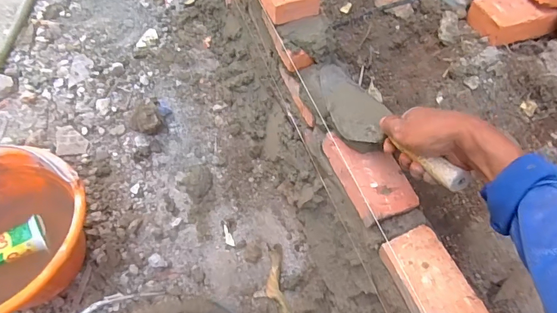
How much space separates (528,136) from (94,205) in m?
0.72

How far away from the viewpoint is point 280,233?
0.70m

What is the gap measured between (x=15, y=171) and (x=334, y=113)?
1.663 ft

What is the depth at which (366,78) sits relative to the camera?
708 millimetres

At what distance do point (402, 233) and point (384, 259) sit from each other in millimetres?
44

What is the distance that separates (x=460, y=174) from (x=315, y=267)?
30.9 centimetres

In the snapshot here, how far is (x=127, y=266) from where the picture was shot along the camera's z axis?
68.2 centimetres

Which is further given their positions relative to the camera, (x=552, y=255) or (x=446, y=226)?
(x=446, y=226)

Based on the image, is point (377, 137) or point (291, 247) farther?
point (291, 247)

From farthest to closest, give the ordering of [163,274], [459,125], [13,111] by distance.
[13,111]
[163,274]
[459,125]

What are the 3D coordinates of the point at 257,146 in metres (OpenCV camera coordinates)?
(-0.039, -0.020, 0.775)

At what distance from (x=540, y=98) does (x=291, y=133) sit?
38.9cm

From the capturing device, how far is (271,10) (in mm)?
643

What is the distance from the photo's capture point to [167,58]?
0.88 m

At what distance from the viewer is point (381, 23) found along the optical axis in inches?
27.21

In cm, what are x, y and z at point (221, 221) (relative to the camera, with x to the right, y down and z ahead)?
(-10.1, 11.5, 71.8)

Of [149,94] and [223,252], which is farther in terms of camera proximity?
[149,94]

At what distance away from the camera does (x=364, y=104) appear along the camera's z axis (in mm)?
599

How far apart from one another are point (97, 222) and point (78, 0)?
56.8cm

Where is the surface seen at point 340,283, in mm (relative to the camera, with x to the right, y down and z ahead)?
(97, 195, 618)

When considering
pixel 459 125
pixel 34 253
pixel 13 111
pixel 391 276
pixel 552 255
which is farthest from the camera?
pixel 13 111

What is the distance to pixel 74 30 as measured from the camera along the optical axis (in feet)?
2.98

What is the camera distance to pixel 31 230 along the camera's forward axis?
2.044ft
